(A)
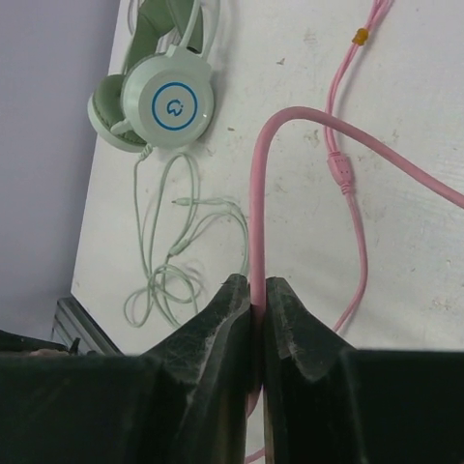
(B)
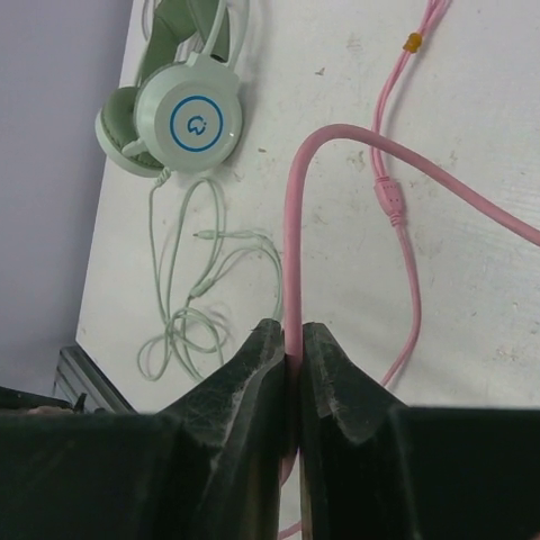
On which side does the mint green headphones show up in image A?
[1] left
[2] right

[1]

